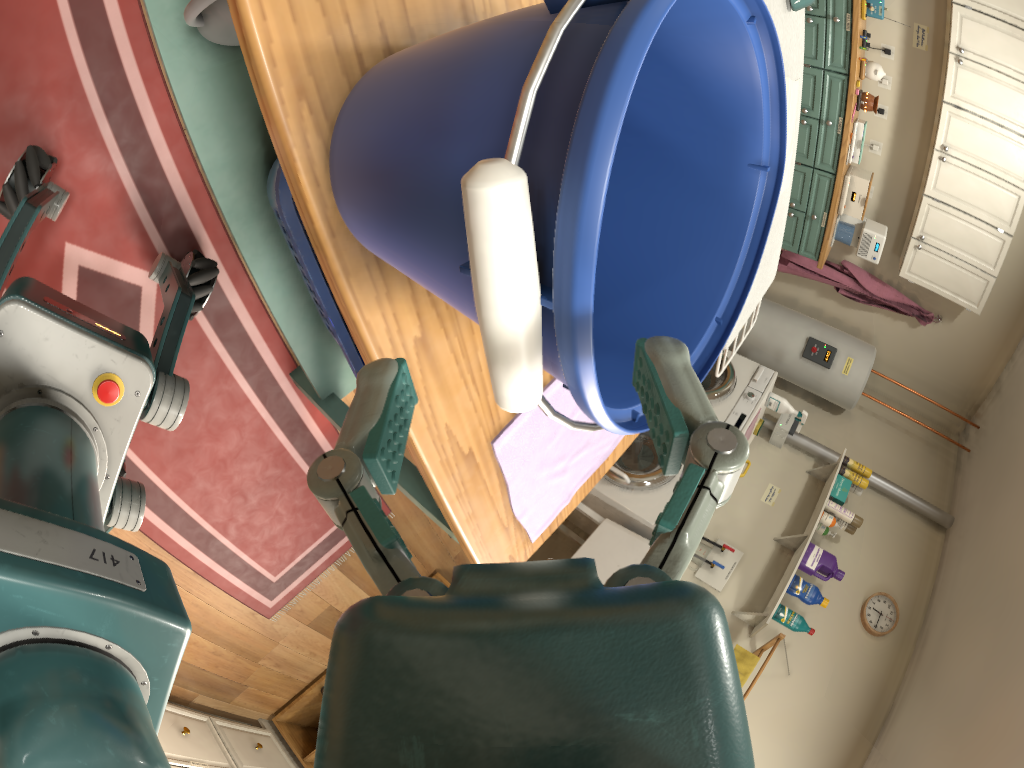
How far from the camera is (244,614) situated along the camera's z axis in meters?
1.314

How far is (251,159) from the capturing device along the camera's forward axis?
0.686 metres

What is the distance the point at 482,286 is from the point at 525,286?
0.49 inches

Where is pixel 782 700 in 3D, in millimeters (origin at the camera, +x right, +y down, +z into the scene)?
(1358, 1588, 1658)

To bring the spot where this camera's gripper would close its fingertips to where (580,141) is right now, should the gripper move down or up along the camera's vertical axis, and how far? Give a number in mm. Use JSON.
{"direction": "up", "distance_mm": 63}

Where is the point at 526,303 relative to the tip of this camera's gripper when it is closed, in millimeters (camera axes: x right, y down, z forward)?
(2, -22, 15)

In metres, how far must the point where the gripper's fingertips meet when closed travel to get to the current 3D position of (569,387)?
0.048

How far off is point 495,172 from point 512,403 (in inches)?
3.13

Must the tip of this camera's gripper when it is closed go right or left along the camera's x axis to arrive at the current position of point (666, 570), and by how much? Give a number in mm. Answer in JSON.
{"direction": "right", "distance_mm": 24}

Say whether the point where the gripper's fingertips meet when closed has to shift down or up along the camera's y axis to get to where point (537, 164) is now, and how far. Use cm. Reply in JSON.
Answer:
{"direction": "up", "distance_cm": 6.5}

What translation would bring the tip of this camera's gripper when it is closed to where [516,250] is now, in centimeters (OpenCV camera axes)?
(-0.2, -3.5, 0.3)

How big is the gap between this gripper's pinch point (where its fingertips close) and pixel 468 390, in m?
0.344

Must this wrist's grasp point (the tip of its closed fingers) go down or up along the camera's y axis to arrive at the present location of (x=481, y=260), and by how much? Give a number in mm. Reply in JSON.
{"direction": "up", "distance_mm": 33}

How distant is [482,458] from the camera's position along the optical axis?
0.531m

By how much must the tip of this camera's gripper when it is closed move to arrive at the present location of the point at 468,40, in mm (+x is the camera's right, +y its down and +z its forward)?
(-22, -150, 45)

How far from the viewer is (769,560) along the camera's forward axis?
2.218 metres

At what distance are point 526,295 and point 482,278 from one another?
1.4cm

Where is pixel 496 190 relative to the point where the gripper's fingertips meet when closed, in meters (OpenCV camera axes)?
(-0.007, -0.048, -0.009)

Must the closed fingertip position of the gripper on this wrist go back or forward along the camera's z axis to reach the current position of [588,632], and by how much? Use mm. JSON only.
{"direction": "back", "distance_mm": 68}

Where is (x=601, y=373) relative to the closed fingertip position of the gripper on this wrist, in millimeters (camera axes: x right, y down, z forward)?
(48, -4, 137)
